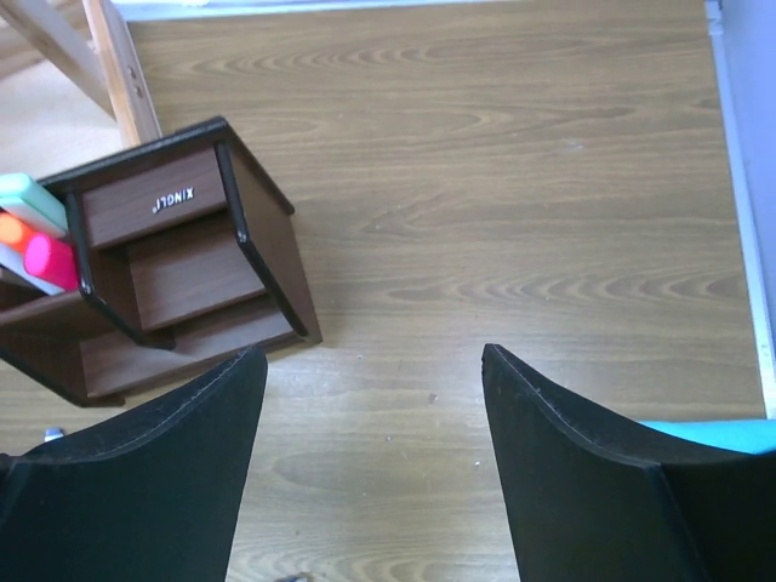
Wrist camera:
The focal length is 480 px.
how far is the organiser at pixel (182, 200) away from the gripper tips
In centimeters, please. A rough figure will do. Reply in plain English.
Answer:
The organiser at pixel (182, 200) sits 21 cm from the gripper's fingertips.
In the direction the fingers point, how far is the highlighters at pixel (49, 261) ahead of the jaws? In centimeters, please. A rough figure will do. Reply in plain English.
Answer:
Along the tool axis, the highlighters at pixel (49, 261) sit beyond the tool tip by 11 cm.
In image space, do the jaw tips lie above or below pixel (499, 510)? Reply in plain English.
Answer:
In the picture, the jaw tips are above pixel (499, 510).
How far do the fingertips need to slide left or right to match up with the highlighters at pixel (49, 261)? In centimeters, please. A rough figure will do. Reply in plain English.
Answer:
The lateral move that lines the hand up with the highlighters at pixel (49, 261) is 19 cm left.
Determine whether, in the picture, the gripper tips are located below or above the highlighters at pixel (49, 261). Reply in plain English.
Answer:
In the picture, the gripper tips are below the highlighters at pixel (49, 261).
